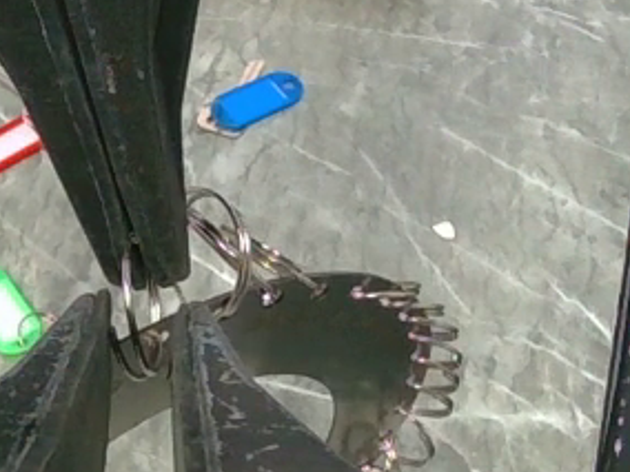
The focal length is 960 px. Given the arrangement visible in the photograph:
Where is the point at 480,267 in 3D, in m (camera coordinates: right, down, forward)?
(0.066, 0.013, 0.411)

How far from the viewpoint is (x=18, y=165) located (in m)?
0.436

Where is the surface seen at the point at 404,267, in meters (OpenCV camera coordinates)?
(0.035, 0.013, 0.409)

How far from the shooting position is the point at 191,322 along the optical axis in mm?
130

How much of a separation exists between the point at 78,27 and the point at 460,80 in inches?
14.50

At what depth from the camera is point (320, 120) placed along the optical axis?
457 millimetres

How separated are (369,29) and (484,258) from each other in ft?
0.483

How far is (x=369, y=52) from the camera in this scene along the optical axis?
487 mm

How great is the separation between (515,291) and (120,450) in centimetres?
17.1

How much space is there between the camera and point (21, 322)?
1.250 ft

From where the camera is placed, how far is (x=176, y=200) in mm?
145

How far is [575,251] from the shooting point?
0.417 m

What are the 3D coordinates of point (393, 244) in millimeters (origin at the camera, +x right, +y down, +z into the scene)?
(31, 4, 416)

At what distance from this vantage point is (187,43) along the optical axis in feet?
0.524

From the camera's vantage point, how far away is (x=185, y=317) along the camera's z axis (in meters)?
0.134
